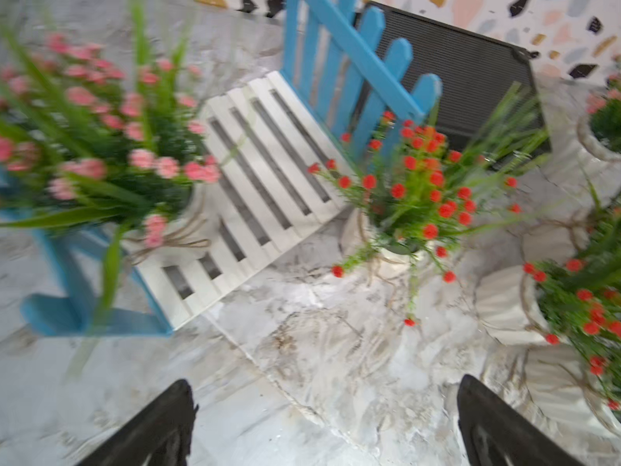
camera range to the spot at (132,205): 16.9 cm
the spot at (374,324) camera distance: 30.5 cm
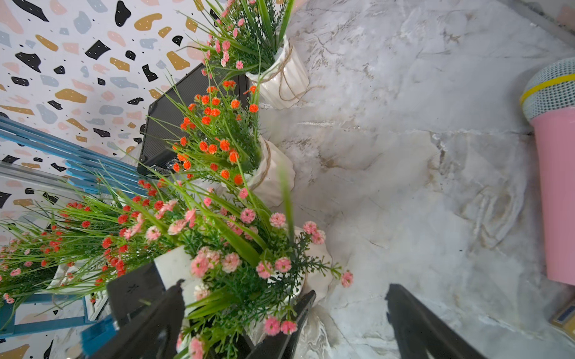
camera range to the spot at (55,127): 59.9 cm
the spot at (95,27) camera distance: 44.7 cm
